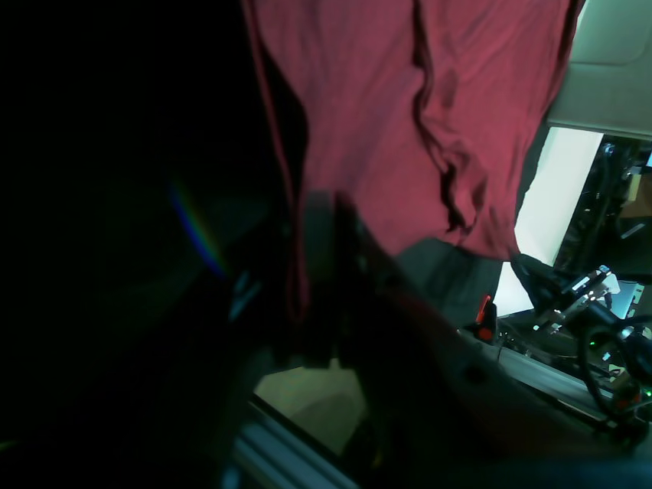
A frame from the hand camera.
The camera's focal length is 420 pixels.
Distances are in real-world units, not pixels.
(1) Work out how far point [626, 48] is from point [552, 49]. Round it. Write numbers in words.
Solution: eight inches
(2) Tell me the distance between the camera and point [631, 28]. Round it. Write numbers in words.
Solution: twenty-seven inches
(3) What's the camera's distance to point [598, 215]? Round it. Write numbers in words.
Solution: seventy-two inches
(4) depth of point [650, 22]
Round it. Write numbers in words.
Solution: twenty-six inches
